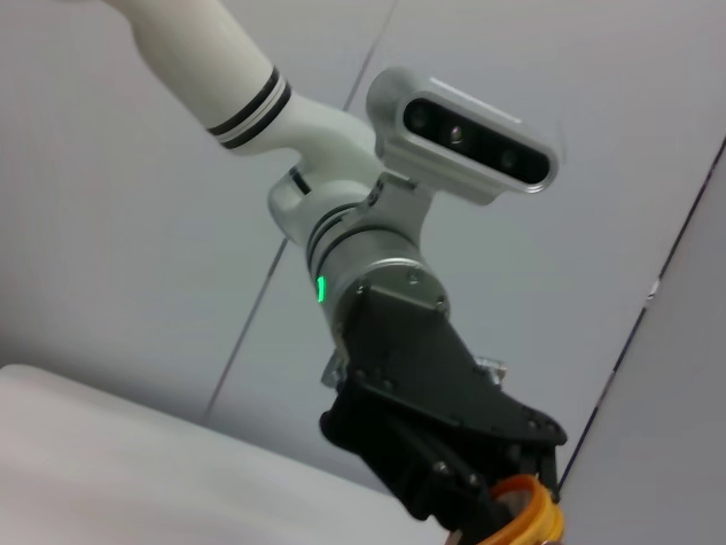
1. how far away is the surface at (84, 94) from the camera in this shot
0.683 m
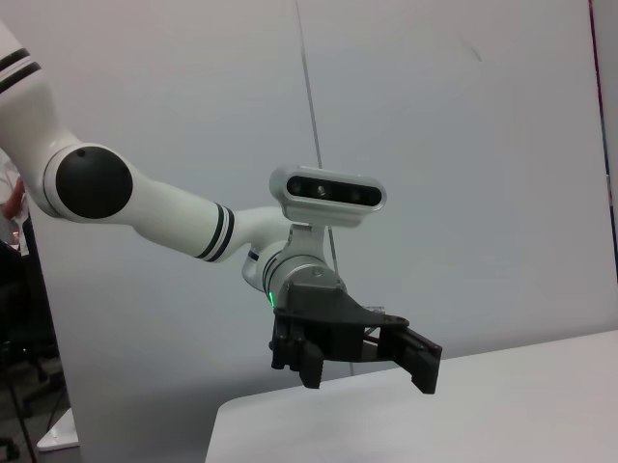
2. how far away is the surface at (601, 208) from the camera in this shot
0.878 m
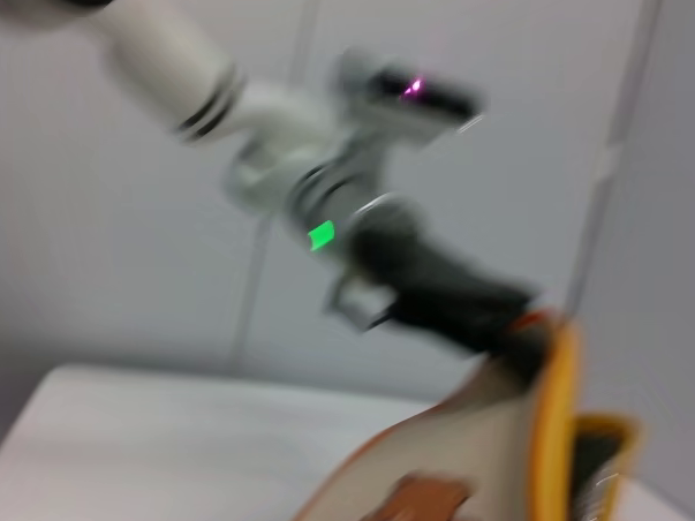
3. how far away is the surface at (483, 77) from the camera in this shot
0.712 m
